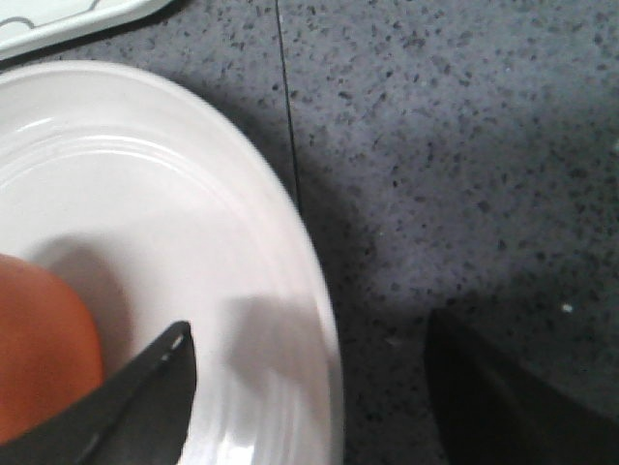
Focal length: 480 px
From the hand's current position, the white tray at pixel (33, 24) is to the left.
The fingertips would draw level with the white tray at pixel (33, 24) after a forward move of eleven centimetres.
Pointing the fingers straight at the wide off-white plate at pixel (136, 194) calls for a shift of six centimetres to the left and two centimetres up.
